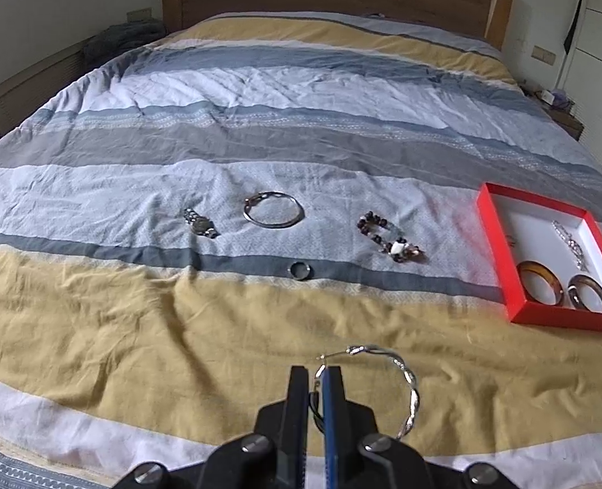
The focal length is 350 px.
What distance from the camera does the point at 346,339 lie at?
0.287 m

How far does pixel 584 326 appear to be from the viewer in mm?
294

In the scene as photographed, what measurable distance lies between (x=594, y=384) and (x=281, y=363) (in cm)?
33.6

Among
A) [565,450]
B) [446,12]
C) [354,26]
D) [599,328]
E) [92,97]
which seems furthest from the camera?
[446,12]

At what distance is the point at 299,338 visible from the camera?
11.22 inches

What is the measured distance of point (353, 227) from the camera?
0.401 meters

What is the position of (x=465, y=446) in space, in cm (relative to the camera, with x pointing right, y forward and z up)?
(13.3, 21.9, -15.9)

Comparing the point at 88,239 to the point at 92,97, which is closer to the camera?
the point at 88,239

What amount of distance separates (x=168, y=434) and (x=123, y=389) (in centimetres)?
5.9

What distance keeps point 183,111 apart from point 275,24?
35.80 inches

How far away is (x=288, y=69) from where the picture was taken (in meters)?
0.906

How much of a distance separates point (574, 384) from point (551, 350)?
0.048 meters

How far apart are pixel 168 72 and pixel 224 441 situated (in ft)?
3.422

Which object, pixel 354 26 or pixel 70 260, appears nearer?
pixel 70 260

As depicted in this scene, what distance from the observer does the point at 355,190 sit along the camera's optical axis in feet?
1.487

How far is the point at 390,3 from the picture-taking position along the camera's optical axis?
142.6 centimetres

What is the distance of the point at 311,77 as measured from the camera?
86.0 centimetres

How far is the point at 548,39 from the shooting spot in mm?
1393

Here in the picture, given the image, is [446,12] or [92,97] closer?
[92,97]

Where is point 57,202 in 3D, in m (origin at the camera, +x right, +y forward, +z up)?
(-0.368, 0.426, 0.076)

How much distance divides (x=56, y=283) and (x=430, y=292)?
409 mm

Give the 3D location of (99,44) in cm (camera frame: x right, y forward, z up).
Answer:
(-109.8, 141.6, 112.9)

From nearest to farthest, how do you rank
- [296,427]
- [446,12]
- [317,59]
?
[296,427] < [317,59] < [446,12]
